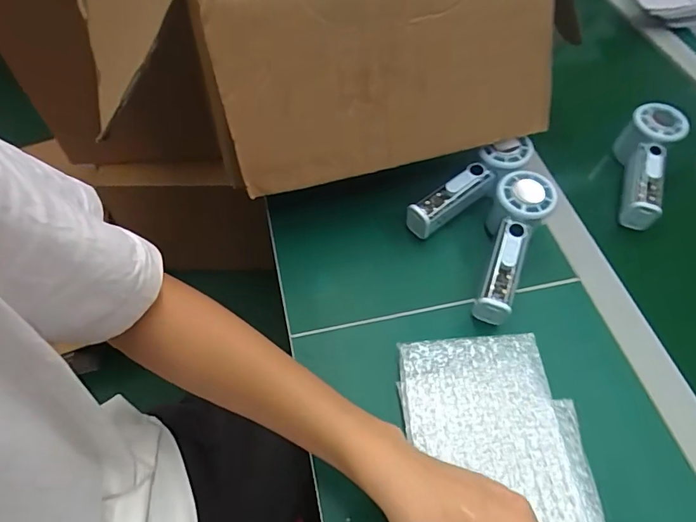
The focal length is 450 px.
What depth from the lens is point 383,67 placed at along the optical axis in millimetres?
389

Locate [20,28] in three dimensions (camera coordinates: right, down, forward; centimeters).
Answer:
(-61.4, -43.6, 84.1)

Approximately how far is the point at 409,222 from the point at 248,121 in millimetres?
194

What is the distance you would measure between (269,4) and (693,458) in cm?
54.1

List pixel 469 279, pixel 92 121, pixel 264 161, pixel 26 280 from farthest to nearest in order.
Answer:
pixel 92 121 > pixel 469 279 > pixel 264 161 > pixel 26 280

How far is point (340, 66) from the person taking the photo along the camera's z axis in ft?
1.246

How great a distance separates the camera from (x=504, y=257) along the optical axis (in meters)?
0.417

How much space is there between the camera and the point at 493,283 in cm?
40.9

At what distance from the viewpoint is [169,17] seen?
1.249 feet

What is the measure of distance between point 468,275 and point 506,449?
20.0 centimetres

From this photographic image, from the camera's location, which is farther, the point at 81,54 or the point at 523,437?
the point at 81,54

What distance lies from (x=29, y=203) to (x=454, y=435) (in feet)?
1.067

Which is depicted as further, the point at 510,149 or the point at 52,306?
the point at 510,149

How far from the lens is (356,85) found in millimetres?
388

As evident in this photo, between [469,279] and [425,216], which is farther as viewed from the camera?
[469,279]

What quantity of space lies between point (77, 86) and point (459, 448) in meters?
0.948

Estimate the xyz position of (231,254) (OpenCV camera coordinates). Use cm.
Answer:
(-16.9, -0.9, 65.1)

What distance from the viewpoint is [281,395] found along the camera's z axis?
1.017 ft

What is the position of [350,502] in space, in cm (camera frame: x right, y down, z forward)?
(0.2, 18.2, 33.8)

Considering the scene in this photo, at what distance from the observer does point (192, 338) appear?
0.325 m

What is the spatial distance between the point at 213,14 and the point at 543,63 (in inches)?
11.59

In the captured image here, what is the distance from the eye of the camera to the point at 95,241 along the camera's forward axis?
267 mm

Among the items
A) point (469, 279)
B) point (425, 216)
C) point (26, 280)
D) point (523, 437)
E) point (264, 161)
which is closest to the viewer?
point (26, 280)
